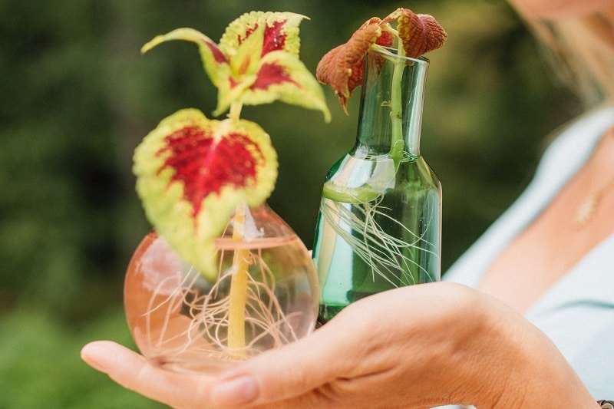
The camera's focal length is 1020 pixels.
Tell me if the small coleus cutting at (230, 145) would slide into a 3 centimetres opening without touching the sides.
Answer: no
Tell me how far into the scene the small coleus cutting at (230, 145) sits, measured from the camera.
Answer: Roughly 36.3 centimetres from the viewpoint.
